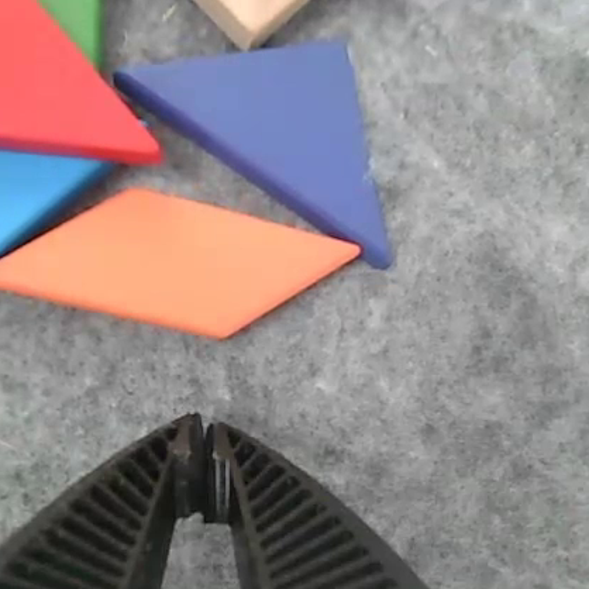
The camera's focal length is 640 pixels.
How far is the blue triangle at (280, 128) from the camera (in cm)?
13.7
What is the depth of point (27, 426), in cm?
13.1
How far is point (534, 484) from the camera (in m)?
0.150
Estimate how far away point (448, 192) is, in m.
0.150
